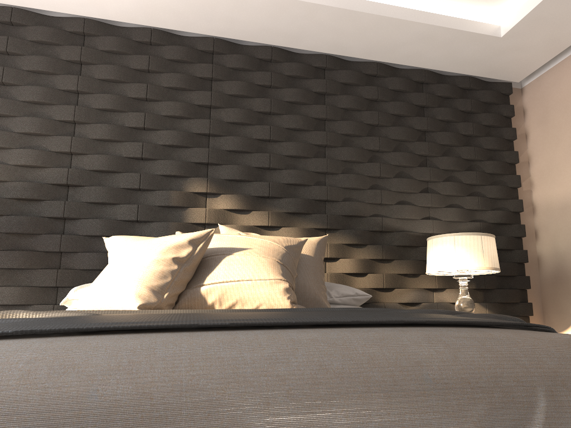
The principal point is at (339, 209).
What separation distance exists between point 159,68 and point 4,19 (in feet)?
3.01

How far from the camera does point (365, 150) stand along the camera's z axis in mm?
3549

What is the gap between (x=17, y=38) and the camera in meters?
2.98

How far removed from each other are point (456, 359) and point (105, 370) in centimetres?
74

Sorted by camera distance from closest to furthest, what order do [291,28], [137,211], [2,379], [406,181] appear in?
[2,379], [137,211], [291,28], [406,181]

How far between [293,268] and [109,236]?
1308mm

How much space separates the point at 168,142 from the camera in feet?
10.2

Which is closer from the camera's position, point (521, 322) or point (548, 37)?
point (521, 322)

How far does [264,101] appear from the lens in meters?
3.38

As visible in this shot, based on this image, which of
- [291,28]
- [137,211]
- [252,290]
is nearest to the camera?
[252,290]

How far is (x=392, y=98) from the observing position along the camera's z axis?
12.2ft

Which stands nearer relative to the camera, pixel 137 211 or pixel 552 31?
pixel 137 211

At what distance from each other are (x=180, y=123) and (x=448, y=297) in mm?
2190

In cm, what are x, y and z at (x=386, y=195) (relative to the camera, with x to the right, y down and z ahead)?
(34, -9, 351)

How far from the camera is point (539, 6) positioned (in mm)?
3072

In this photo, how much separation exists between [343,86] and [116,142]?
160cm

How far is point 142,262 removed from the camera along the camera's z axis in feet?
6.35

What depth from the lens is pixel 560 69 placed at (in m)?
3.75

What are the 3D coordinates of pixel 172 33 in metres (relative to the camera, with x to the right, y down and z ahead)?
(-1.12, -1.18, 3.30)

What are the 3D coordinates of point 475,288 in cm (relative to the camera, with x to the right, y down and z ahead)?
(100, 59, 359)

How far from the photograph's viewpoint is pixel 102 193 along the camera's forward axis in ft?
9.63

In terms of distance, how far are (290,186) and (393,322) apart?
2137mm

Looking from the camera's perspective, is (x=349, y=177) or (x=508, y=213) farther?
(x=508, y=213)
